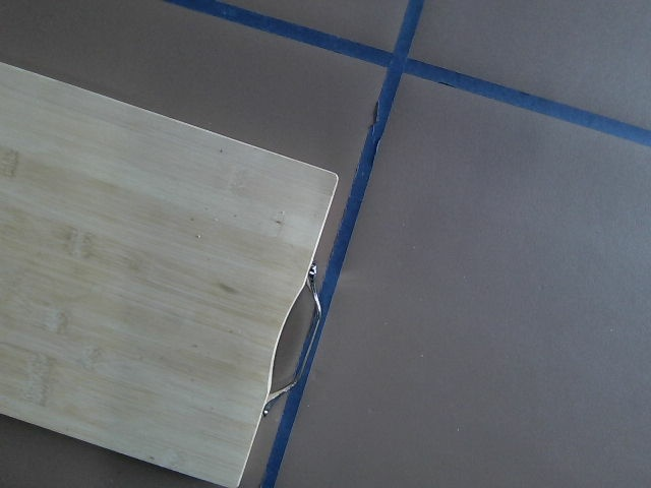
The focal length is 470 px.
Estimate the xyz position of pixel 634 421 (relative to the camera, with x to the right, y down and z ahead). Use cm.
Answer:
(22.9, 13.4, 34.9)

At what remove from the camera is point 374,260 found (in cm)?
33.8

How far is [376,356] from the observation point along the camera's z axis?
1.132ft

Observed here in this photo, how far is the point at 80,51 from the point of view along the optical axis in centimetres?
32.5

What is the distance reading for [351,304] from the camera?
1.119 feet

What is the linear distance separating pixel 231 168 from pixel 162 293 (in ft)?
0.33

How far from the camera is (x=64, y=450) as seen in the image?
35.0 cm

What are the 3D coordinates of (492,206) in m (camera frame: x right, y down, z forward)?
(0.118, -0.025, 0.334)

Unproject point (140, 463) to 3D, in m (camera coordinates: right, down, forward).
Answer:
(-0.139, 0.165, 0.350)

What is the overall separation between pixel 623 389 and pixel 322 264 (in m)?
0.24

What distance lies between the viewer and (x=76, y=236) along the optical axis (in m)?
0.32

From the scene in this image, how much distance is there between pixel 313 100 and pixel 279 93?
0.080 ft

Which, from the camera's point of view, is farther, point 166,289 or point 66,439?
point 66,439

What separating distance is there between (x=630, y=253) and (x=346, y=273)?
20.4cm

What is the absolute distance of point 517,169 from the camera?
1.087ft

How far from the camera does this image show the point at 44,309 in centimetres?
32.9

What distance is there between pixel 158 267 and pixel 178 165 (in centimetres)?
7.2

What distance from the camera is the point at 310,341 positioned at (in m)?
0.34

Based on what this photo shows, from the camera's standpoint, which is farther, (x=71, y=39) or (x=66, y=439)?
(x=66, y=439)

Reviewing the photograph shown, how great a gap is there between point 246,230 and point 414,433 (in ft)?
0.64
